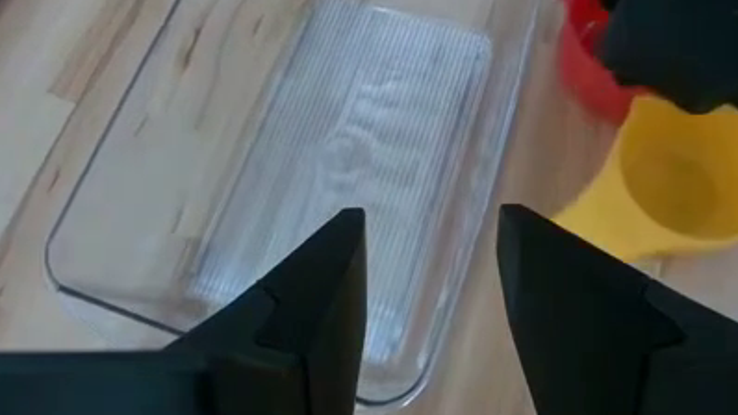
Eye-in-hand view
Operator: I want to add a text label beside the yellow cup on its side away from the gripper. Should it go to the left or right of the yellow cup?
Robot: Right
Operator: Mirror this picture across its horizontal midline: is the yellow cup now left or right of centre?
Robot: Right
